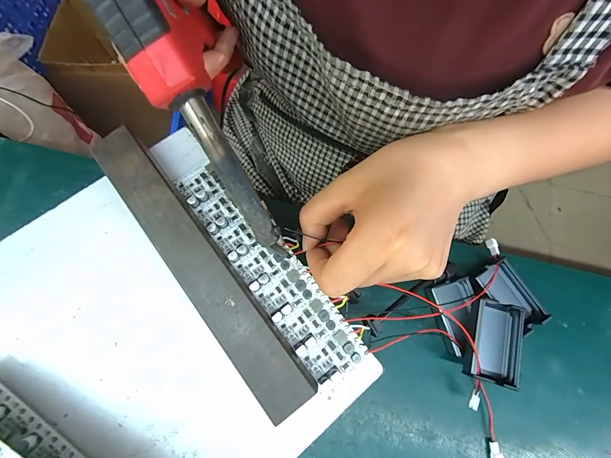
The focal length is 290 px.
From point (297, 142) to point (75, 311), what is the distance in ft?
0.802

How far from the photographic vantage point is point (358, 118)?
0.185 metres

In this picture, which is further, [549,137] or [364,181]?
[549,137]

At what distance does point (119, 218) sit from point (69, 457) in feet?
0.445

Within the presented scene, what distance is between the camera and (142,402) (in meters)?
0.174

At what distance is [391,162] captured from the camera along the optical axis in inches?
6.30

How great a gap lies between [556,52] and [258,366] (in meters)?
0.220

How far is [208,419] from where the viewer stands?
17.4 centimetres

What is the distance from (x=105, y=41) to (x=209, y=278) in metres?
1.181

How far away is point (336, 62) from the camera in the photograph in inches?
6.07

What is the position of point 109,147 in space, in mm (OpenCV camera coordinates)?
(-131, -55, 197)

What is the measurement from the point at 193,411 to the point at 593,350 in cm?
28.5

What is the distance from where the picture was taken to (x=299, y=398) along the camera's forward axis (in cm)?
16.1

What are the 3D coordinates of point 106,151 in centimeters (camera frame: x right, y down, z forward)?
(-13.3, -5.2, 19.6)

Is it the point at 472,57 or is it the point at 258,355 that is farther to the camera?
the point at 258,355

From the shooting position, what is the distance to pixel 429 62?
14.9cm

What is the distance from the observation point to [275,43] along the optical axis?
18.2cm

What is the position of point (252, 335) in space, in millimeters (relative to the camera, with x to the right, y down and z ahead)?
(-31, 62, 170)

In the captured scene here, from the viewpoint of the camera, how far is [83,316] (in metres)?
0.185

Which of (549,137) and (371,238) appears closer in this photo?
(371,238)

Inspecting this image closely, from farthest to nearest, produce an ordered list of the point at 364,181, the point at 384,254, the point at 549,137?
the point at 549,137 → the point at 364,181 → the point at 384,254

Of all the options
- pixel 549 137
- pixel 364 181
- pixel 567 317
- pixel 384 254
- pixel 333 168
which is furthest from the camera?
pixel 333 168

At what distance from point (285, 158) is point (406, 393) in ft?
0.854
